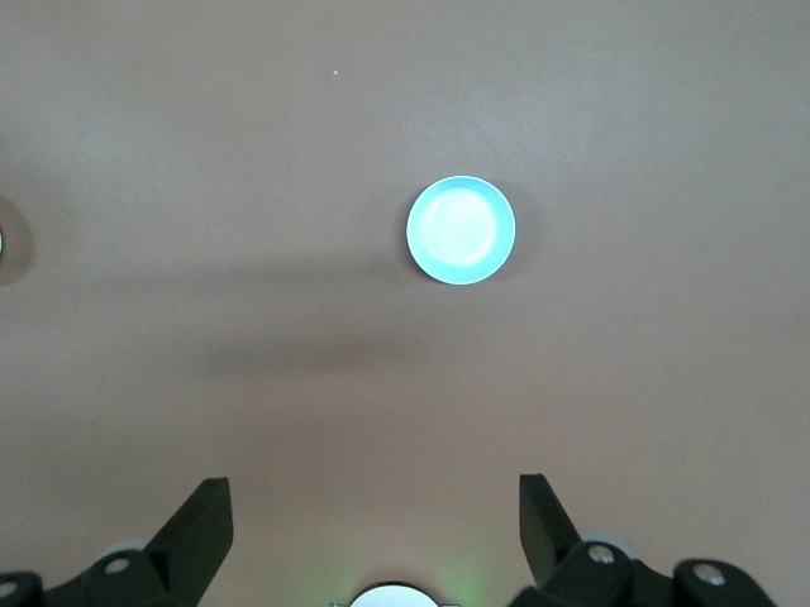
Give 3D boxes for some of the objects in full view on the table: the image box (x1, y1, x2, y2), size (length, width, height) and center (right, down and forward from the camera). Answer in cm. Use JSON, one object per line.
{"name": "light blue bowl", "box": [406, 176, 515, 285], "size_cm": [12.2, 12.2, 1.8], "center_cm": [6.6, -8.5, 58.0]}

